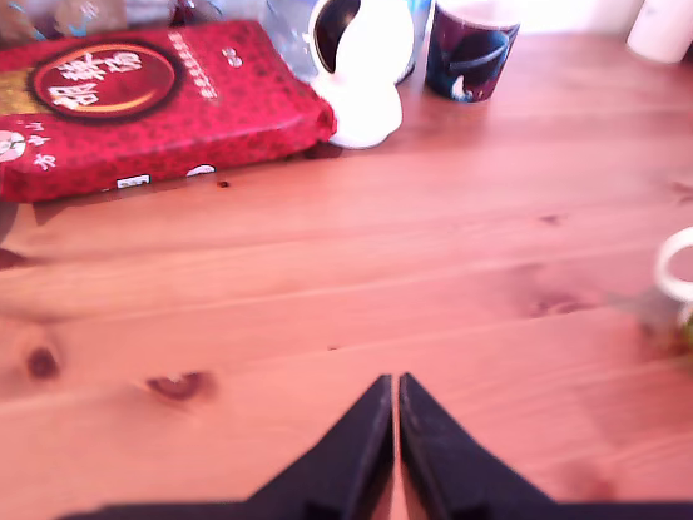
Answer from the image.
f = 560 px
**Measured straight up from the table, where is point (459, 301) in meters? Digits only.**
0.000

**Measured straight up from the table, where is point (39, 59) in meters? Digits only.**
0.044

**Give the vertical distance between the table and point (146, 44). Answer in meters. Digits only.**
0.044

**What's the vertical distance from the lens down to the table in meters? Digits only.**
0.268

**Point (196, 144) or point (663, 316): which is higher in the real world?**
point (196, 144)

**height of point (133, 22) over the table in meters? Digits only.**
0.036

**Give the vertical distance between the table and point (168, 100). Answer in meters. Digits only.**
0.042

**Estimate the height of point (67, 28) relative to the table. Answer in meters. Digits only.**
0.039

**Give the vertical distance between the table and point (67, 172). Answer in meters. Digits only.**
0.031

